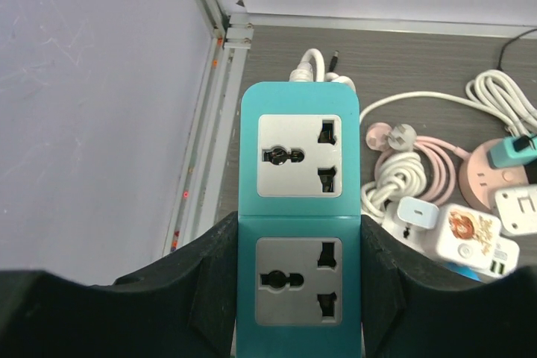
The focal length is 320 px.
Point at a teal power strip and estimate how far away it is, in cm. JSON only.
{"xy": [297, 321], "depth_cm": 12.1}
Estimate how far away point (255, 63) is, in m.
0.504
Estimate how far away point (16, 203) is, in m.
0.249
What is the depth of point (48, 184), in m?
0.275
